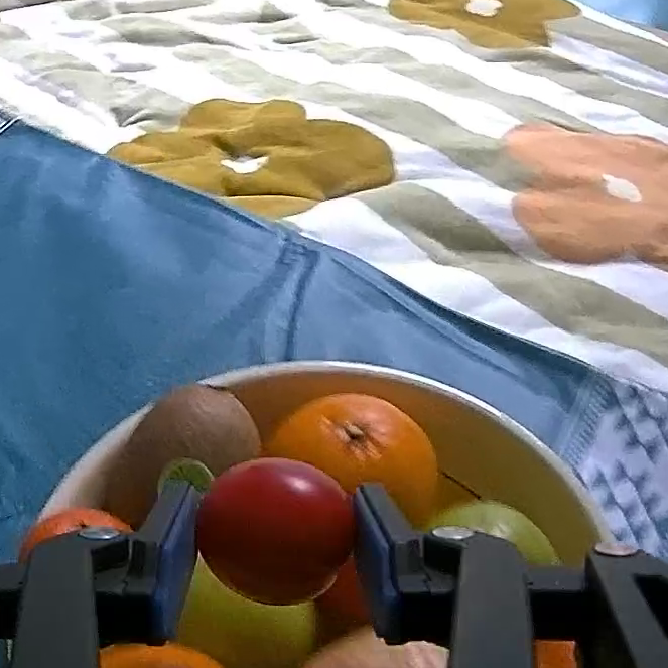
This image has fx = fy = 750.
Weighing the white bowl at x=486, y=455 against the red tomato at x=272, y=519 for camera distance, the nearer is the red tomato.
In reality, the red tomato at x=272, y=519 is 2.8 cm wide.
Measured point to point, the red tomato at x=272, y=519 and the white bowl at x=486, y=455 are 15.9 cm apart.
